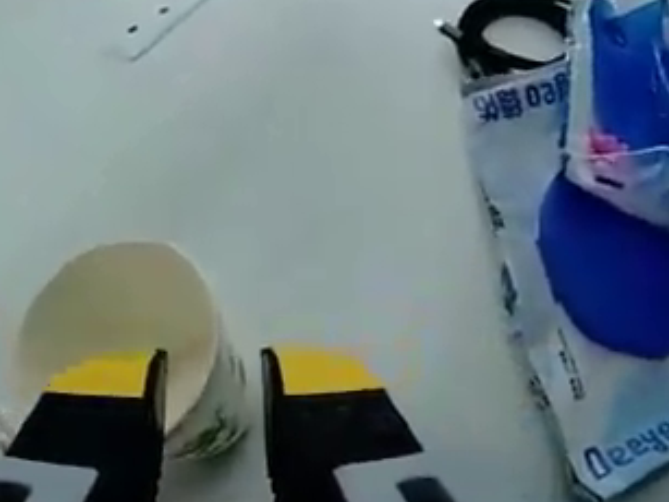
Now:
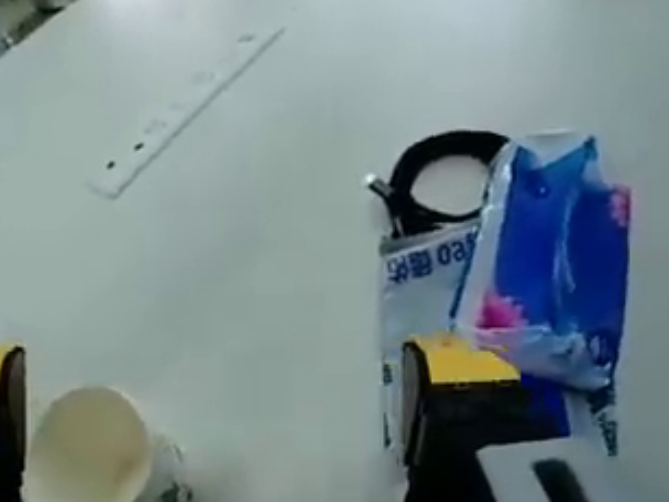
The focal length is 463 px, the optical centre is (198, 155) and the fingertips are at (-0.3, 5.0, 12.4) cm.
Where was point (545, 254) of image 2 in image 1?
[642, 94]
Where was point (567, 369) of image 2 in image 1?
out of view
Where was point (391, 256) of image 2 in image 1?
[476, 94]
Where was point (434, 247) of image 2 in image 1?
[522, 87]
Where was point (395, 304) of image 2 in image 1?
[488, 144]
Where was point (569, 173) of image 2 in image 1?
[648, 24]
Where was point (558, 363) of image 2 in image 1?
out of view
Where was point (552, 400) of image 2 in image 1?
[666, 254]
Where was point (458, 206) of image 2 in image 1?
[536, 54]
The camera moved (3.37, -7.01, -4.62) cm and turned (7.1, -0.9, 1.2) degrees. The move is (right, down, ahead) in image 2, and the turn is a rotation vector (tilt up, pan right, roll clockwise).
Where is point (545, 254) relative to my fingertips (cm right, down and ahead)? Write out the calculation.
Same point in image 1: (642, 94)
Lens distortion: too large to triangulate
Depth by eye ≈ 19.3 cm
Right of the camera ≈ 18.6 cm
Down from the camera ≈ 5.3 cm
From the fingertips = (right, down, depth) − fingertips = (18.6, 5.3, 19.3) − (-0.3, 5.0, 12.4) = (18.9, 0.3, 6.9) cm
Would the fingertips close on that exact spot? no
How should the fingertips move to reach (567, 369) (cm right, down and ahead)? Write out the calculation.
Same point in image 1: out of view, so can't triangulate
Depth by eye ≈ 15.5 cm
Right of the camera ≈ 18.2 cm
Down from the camera ≈ 10.6 cm
From the fingertips = (right, down, depth) − fingertips = (18.2, 10.6, 15.5) − (-0.3, 5.0, 12.4) = (18.5, 5.6, 3.1) cm
Would the fingertips close on that exact spot? no
